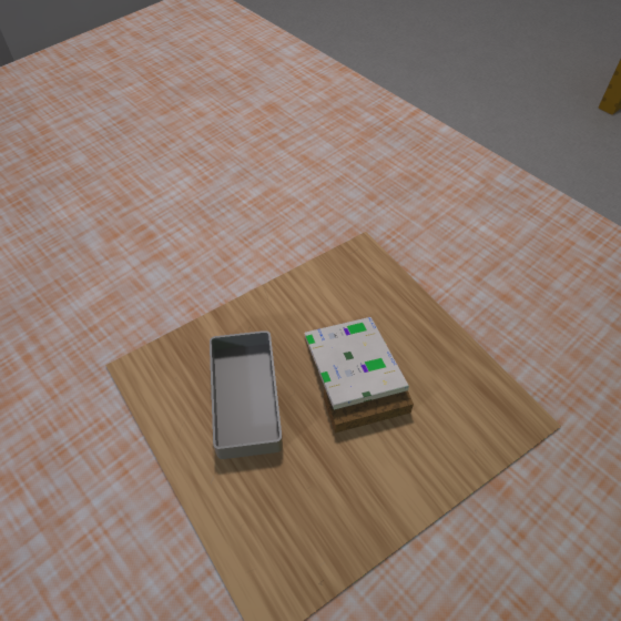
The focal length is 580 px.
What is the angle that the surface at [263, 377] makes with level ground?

Approx. 0 deg.

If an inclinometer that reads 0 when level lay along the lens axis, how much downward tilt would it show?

Approx. 54 deg.

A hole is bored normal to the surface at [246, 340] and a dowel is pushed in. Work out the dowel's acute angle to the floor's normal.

Approx. 88 deg.

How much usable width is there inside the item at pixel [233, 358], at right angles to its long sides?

Approx. 5.2 cm.

